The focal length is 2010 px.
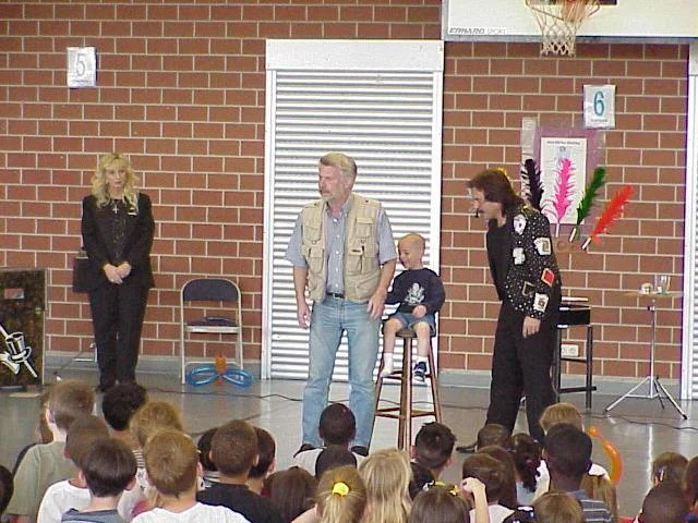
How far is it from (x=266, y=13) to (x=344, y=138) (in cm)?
116

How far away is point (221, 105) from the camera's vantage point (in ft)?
52.5

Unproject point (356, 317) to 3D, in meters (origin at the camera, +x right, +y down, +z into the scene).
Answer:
(0.04, 0.30, 10.85)

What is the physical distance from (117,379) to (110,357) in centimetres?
18

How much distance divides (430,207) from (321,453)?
28.4 feet

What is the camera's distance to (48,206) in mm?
16364

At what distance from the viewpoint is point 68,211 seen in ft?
53.5

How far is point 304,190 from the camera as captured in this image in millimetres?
15987

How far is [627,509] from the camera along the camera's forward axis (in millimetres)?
9533

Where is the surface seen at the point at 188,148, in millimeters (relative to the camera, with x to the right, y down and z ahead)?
(-1285, -902, 16060)

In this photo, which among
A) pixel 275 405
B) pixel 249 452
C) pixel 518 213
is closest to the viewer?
pixel 249 452

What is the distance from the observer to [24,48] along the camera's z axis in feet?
53.5

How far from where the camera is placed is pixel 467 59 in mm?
15525

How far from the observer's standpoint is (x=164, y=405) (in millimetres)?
7470

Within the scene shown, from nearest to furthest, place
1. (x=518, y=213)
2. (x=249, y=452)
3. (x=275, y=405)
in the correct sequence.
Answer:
(x=249, y=452) < (x=518, y=213) < (x=275, y=405)

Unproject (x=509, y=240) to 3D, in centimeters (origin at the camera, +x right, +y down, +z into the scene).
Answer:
(88, -12, 1104)

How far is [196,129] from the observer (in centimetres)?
1605

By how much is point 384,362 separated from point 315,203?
3.56ft

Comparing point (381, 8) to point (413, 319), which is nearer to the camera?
point (413, 319)

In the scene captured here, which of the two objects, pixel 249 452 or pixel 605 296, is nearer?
pixel 249 452

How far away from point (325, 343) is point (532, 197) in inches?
131

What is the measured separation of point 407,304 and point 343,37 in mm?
4558
